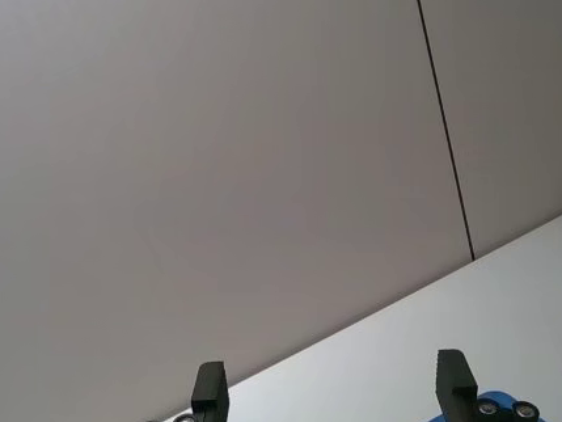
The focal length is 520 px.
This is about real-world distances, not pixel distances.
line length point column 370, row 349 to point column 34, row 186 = 14.9 inches.
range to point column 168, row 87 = 19.9 inches.
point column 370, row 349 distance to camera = 22.4 inches.
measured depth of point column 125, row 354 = 21.4 inches.
